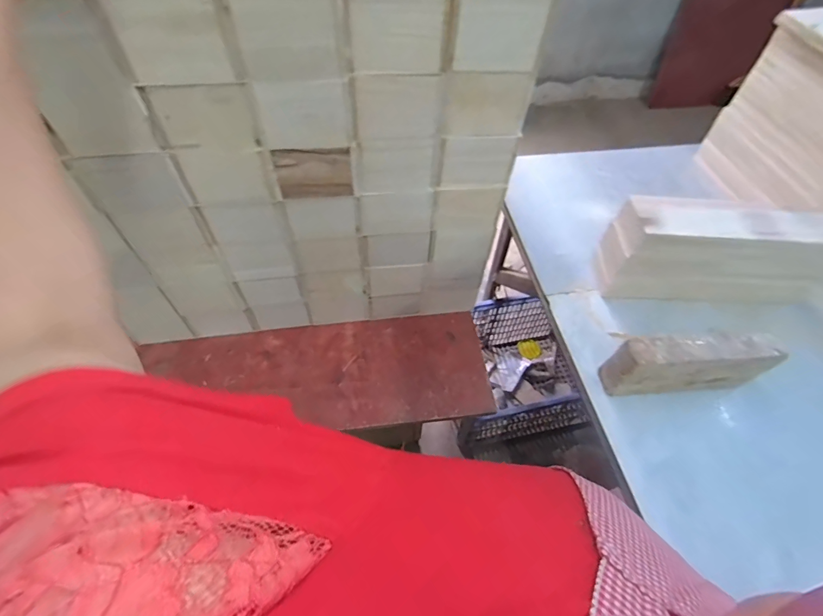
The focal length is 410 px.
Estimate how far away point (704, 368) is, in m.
0.539
